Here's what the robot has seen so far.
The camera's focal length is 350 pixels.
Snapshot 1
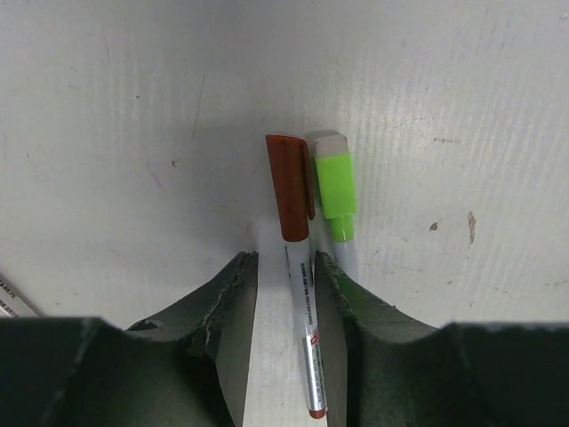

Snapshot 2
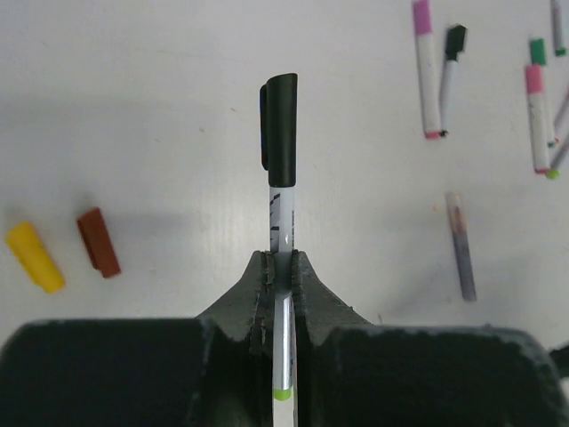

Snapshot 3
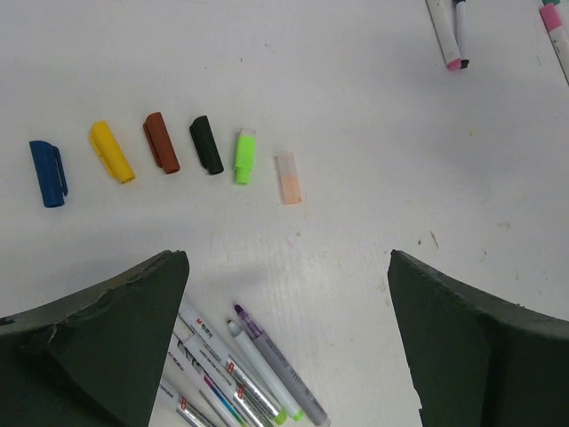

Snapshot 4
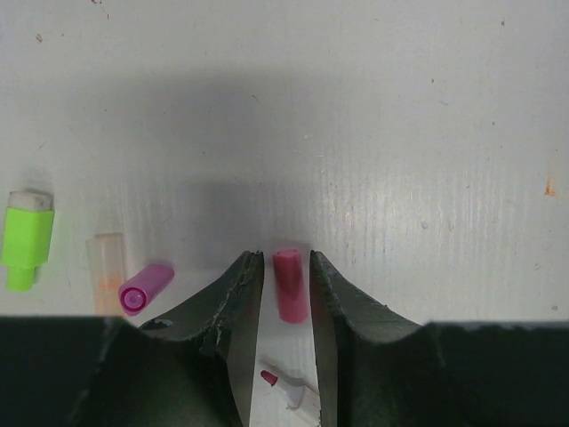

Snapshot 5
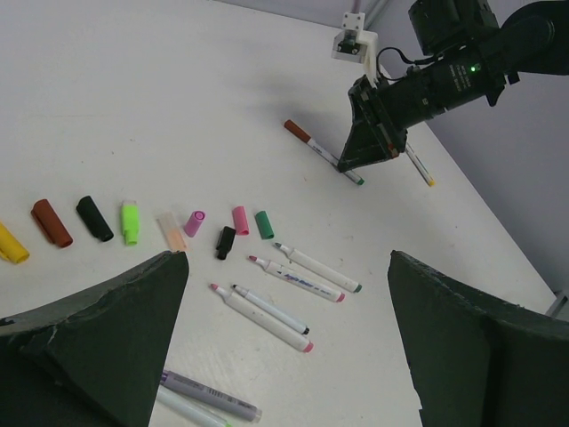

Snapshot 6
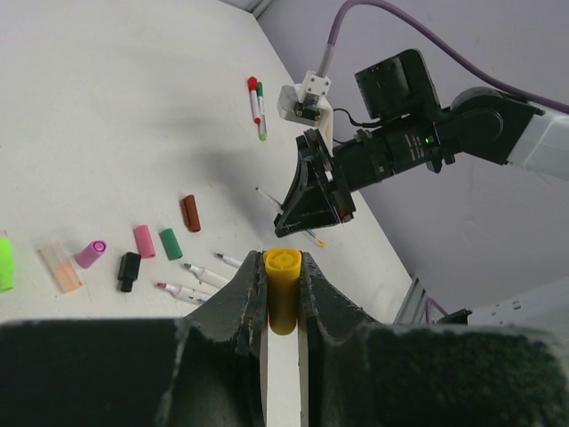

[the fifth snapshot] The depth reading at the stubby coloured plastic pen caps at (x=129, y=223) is 30cm.
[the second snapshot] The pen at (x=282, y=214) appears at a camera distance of 13cm.
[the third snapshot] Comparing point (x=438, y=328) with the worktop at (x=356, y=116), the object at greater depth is the worktop at (x=356, y=116).
